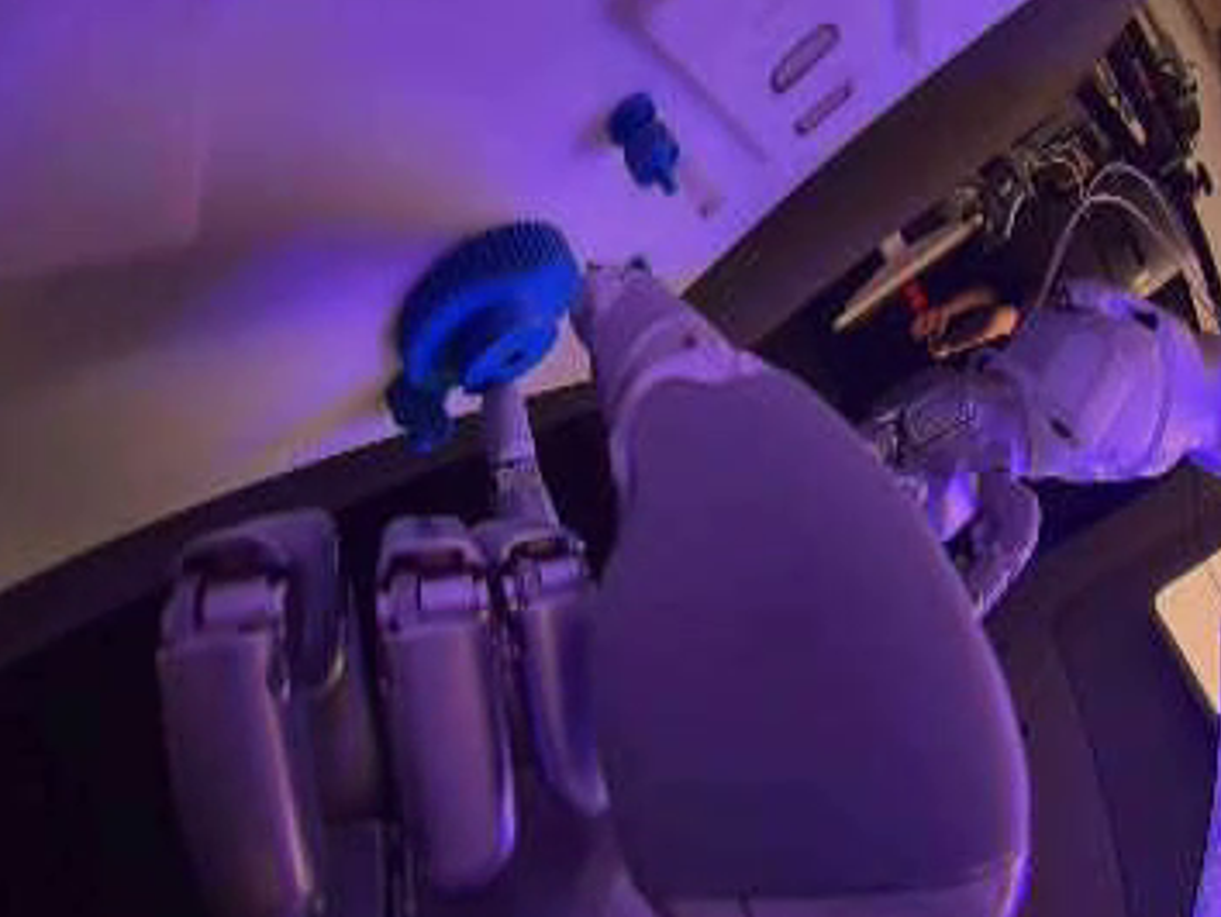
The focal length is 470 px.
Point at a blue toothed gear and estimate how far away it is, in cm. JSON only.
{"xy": [488, 311], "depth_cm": 12.8}
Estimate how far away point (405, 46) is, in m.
0.06
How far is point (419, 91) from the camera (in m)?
0.07
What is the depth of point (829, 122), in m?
0.16
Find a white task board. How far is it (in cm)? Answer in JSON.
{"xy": [343, 29], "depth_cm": 4.8}
